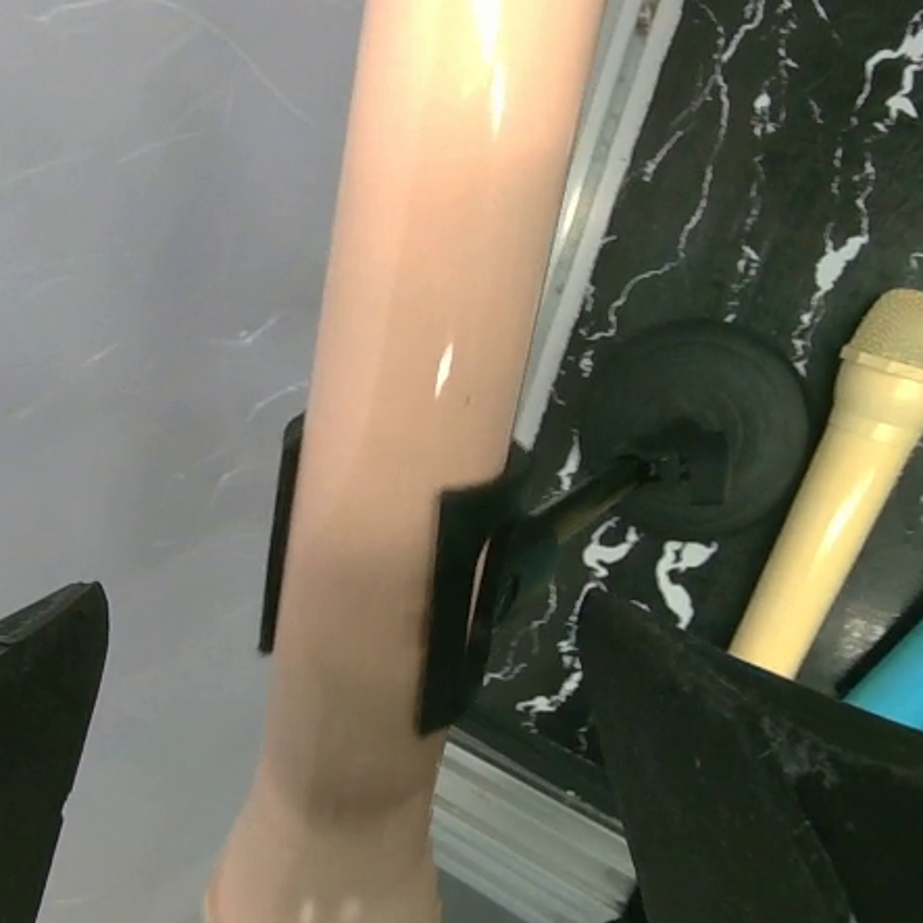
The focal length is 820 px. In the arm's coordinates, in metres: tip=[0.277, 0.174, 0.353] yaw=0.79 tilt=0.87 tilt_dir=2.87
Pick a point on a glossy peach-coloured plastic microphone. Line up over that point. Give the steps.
Glossy peach-coloured plastic microphone: at (321, 907)
Going straight down, the gripper lands at: (341, 606)
Offset right in the picture ≈ 0.000 m
Offset up in the picture ≈ -0.057 m
Picture right, in the arm's axes = (cos(yaw), sin(yaw)) = (cos(0.79), sin(0.79)) = (0.704, 0.710)
Picture up, in the arm's axes = (-sin(yaw), cos(yaw)) = (-0.710, 0.704)
Move = offset right × picture right + offset up × picture up = 0.000 × (0.704, 0.710) + (-0.057) × (-0.710, 0.704) = (0.040, -0.040) m
Goal = tip + move = (0.277, 0.174) + (0.040, -0.040) = (0.317, 0.134) m
Distance to move = √(0.040² + (-0.040)²) = 0.057 m
Lined up before the move (within 0.02 m)? 0.057 ≥ 0.02, so no
